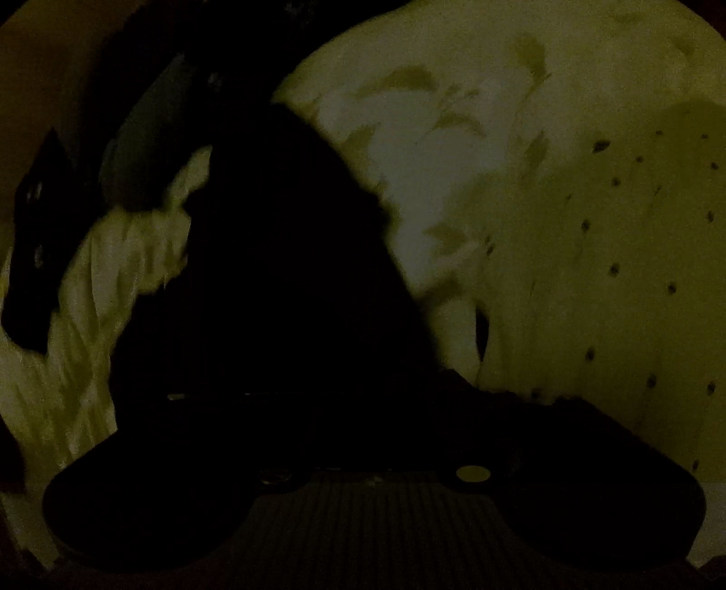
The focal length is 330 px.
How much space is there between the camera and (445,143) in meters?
0.214

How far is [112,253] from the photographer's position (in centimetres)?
41.6

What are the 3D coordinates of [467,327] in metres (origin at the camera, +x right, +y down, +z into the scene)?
(0.063, 0.021, 0.213)

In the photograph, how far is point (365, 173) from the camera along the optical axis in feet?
0.785

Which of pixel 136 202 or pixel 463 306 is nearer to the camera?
pixel 463 306

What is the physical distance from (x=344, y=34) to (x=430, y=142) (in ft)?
0.507

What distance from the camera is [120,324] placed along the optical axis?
0.434 meters

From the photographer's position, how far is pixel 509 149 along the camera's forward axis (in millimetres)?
196

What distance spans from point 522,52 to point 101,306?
0.636 m

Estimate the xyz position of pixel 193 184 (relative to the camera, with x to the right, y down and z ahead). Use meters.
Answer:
(-0.214, -0.134, 0.360)

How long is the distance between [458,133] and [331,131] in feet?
0.339

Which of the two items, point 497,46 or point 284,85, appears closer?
point 497,46

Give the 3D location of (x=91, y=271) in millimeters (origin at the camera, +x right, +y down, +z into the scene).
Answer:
(-468, -39, 432)

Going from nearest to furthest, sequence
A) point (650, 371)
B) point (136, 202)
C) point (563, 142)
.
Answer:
1. point (650, 371)
2. point (563, 142)
3. point (136, 202)

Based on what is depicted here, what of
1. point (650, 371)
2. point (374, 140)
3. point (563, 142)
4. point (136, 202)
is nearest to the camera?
point (650, 371)

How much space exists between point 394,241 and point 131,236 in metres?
0.414

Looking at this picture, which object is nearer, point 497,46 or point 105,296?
point 497,46

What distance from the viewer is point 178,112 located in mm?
301

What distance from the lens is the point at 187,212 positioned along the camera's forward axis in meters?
0.358

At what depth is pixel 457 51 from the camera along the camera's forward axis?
0.204m

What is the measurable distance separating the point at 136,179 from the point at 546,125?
1.537 feet

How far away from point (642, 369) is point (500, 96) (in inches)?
7.68

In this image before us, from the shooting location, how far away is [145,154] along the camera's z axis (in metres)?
0.333
